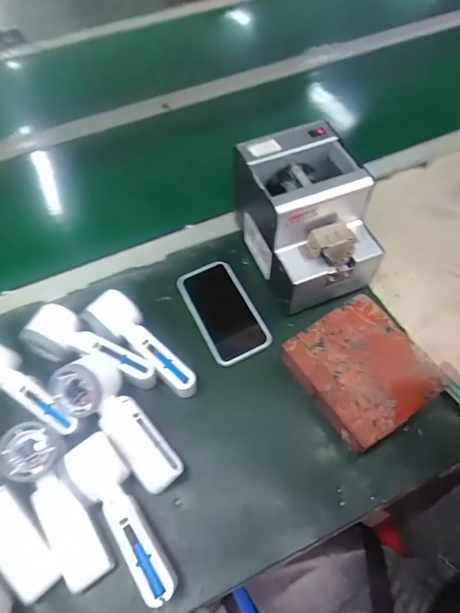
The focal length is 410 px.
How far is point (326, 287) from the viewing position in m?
0.511

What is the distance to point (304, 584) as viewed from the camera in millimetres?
528

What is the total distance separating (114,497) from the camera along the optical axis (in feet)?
1.306

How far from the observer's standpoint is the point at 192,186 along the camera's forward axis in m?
1.006

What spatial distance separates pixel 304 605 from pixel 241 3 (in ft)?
4.050

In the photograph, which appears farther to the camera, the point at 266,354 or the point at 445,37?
the point at 445,37

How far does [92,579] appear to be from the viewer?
1.248 ft

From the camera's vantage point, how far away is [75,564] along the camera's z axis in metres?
0.384

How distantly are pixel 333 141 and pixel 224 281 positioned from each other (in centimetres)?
22.3

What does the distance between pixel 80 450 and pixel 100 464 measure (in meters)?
0.026

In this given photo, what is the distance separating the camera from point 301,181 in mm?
483

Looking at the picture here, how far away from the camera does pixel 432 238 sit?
0.586m

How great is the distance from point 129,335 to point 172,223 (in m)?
0.683

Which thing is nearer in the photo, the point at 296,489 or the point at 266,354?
the point at 296,489

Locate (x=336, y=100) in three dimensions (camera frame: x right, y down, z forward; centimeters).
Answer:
(27.0, -52.2, 103.4)

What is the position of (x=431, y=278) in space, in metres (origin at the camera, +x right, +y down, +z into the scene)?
(0.275, -0.039, 0.558)

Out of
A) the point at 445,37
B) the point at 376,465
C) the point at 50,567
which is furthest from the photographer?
the point at 445,37

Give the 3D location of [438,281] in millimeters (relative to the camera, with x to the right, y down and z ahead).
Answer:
(284, -35, 557)

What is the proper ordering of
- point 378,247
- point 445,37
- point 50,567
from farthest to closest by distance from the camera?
point 445,37 > point 378,247 > point 50,567

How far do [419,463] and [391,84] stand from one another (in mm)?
971

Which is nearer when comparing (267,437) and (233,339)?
(267,437)

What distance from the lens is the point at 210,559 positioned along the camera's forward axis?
39.3 centimetres

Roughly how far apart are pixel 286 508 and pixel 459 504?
0.952ft
